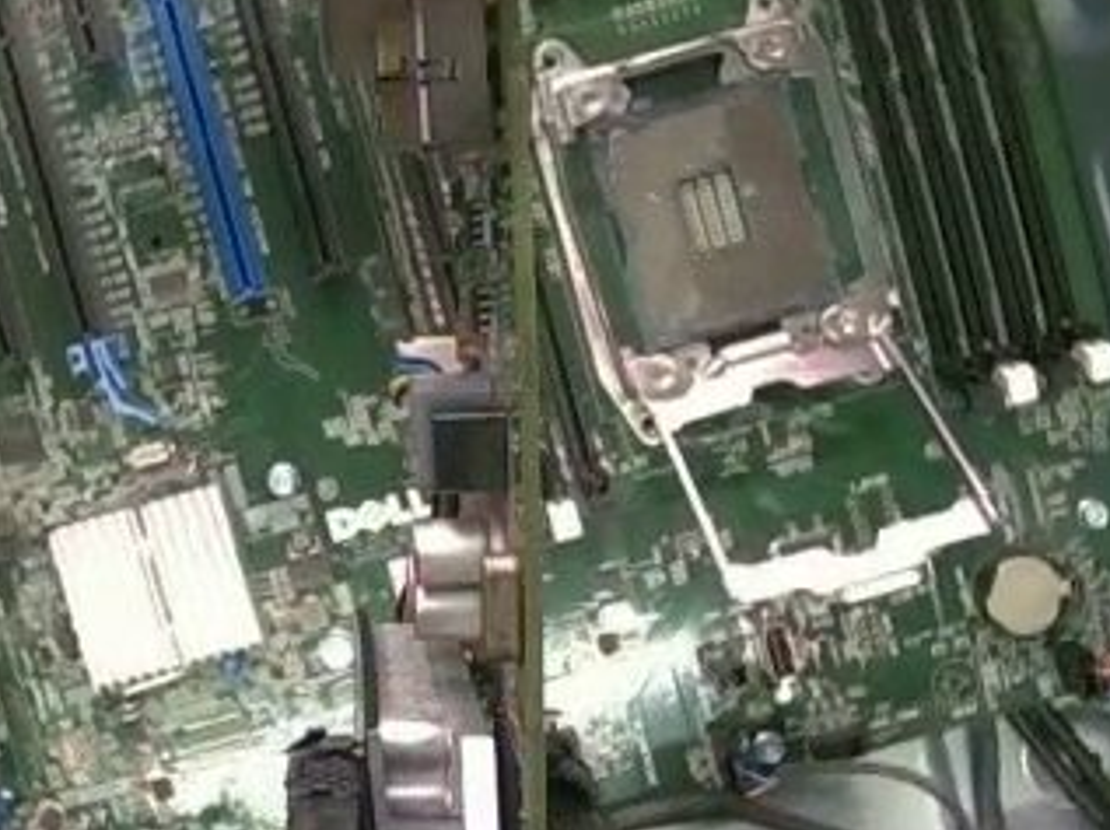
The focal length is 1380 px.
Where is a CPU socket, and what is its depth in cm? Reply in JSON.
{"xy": [698, 166], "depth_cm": 34.1}
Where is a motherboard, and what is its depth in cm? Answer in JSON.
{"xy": [138, 281], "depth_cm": 34.4}
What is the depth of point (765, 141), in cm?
34.0
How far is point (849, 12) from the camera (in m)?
0.339
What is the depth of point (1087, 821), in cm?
36.5
